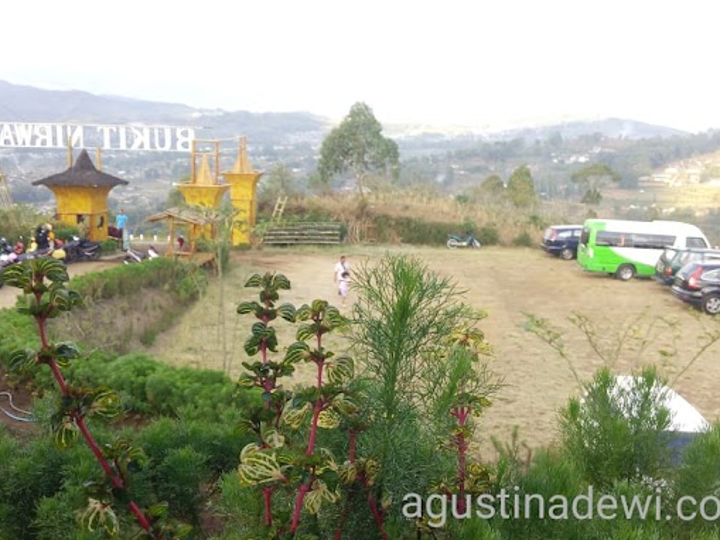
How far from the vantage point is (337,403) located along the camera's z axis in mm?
1479

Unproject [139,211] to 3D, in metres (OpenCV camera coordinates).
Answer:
(-17.07, -4.54, 49.85)

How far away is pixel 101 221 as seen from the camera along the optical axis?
18.8m

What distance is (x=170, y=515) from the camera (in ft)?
9.33

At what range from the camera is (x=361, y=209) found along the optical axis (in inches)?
1006

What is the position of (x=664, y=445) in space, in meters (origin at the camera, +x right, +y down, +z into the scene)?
(1.00, 0.58, 2.18)

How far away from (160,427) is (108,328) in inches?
294

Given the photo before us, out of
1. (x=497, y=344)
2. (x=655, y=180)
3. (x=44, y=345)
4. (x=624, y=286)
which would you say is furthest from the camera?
(x=655, y=180)

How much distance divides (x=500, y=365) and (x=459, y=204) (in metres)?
18.3

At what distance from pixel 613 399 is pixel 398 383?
3.16 ft

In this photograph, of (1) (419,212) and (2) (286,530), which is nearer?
(2) (286,530)

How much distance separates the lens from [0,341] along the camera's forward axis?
742 cm

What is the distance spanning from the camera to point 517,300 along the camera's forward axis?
49.4ft

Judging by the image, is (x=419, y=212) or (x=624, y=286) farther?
(x=419, y=212)

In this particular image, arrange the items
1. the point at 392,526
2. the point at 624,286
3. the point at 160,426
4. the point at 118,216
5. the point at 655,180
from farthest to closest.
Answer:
the point at 655,180
the point at 118,216
the point at 624,286
the point at 160,426
the point at 392,526

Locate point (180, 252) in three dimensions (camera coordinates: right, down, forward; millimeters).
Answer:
(-4482, -442, 16107)

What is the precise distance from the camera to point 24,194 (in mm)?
58739

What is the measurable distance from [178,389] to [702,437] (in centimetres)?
474

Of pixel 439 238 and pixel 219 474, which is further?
pixel 439 238

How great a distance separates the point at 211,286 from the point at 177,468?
505 inches

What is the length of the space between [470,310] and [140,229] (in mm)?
32772

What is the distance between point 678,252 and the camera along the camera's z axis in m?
16.1

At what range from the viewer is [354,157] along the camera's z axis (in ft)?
121
